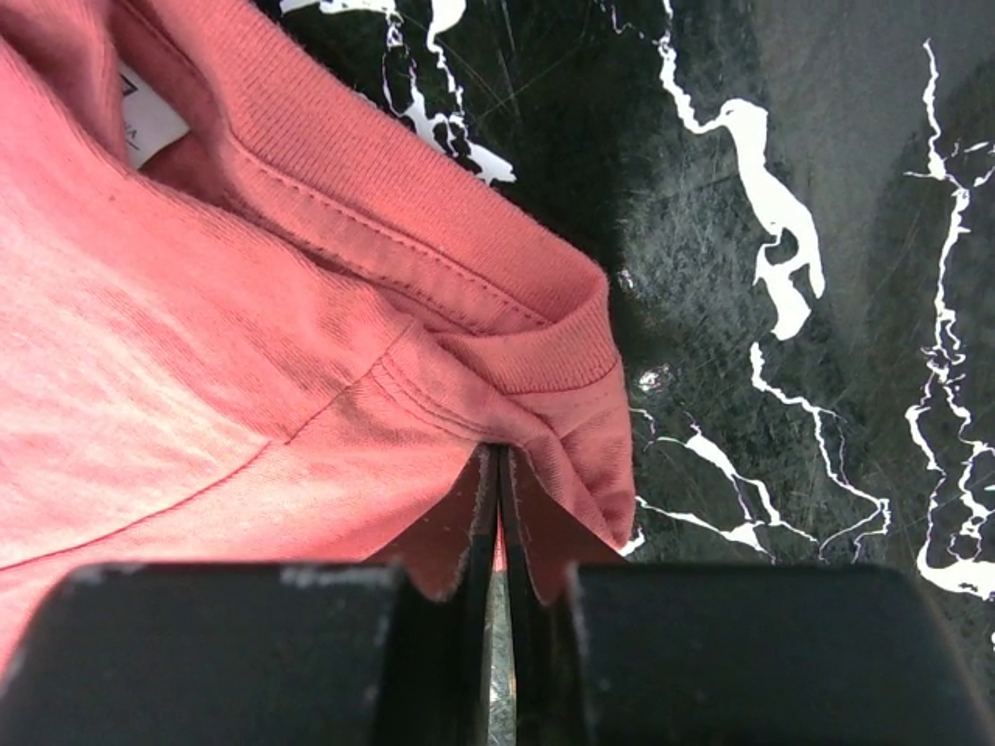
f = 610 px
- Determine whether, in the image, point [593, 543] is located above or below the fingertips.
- Below.
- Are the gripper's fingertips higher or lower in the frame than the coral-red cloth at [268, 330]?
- Lower.
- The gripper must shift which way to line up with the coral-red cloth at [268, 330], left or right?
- Left.
